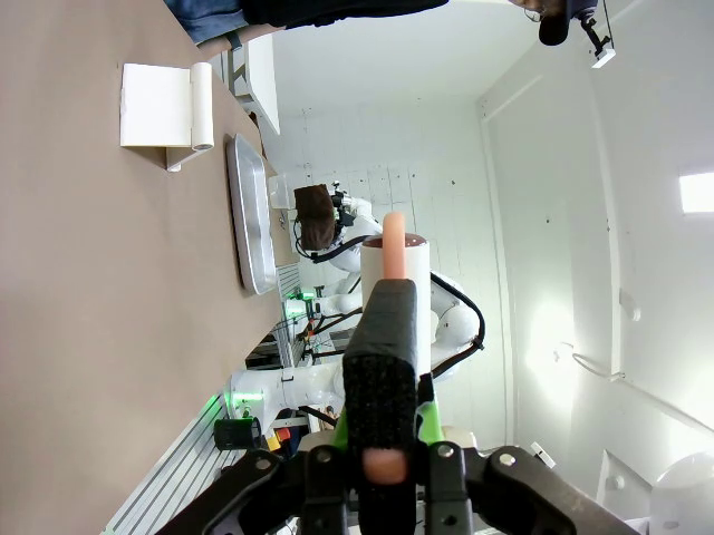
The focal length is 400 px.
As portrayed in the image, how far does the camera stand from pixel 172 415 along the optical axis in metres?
0.421

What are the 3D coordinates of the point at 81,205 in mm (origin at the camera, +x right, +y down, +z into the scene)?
(-242, -60, 295)

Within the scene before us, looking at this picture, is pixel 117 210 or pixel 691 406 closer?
pixel 117 210

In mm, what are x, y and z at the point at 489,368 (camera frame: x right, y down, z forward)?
(1412, 1011, 4079)

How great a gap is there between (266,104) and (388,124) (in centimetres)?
268.6

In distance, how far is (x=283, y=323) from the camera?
213.9 centimetres

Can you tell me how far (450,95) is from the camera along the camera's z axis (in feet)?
11.898

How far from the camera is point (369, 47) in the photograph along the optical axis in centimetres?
281.8

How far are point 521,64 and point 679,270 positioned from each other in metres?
2.106

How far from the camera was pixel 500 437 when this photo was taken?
4.145m

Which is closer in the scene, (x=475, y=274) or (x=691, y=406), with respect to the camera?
(x=691, y=406)

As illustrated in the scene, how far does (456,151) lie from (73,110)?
13.034ft

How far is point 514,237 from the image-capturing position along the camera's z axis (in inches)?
141.41

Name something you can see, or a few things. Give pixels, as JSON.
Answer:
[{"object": "roller", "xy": [393, 261]}]

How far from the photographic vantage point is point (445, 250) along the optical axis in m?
3.986

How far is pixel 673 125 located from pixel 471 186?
2455 mm

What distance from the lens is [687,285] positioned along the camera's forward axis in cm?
157.7

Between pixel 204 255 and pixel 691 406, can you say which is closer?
pixel 204 255
